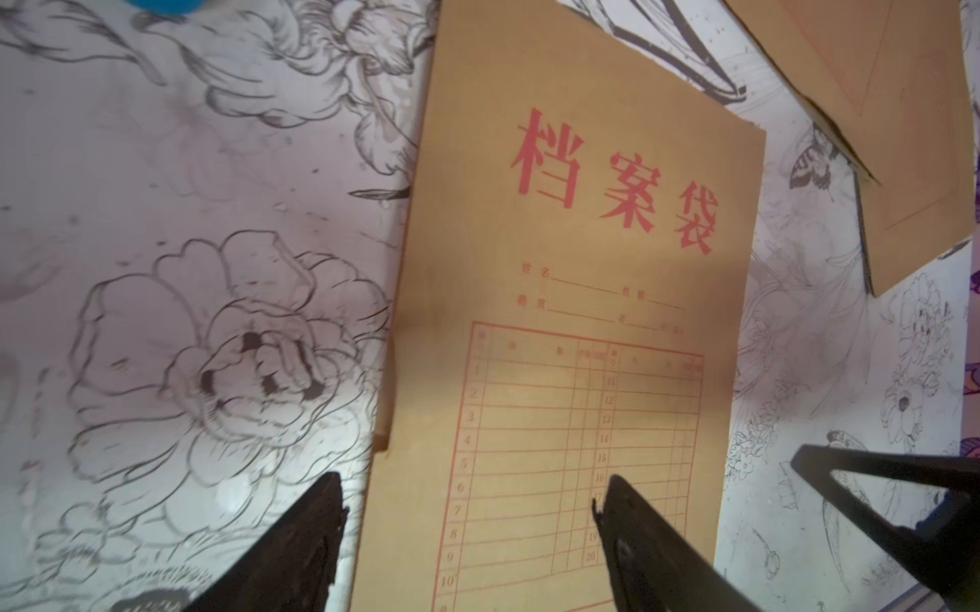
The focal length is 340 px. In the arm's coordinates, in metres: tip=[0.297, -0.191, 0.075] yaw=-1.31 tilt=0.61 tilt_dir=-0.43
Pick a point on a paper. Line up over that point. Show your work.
Paper: at (587, 187)
Going straight down, the gripper lands at: (415, 419)
Error right in the picture ≈ 0.094 m
Error up in the picture ≈ 0.106 m
Picture right, in the arm's axes = (cos(yaw), sin(yaw)) = (cos(-1.31), sin(-1.31)) = (0.258, -0.966)
Picture up, in the arm's axes = (-sin(yaw), cos(yaw)) = (0.966, 0.258)
Move = error right * picture right + error up * picture up = 0.094 * (0.258, -0.966) + 0.106 * (0.966, 0.258) = (0.127, -0.063) m
Goal = tip + move = (0.297, -0.191) + (0.127, -0.063) = (0.424, -0.254) m
Length of the move = sqrt(0.127^2 + (-0.063)^2) = 0.142 m
Lined up already (within 0.02 m)? 0.142 >= 0.02, so no
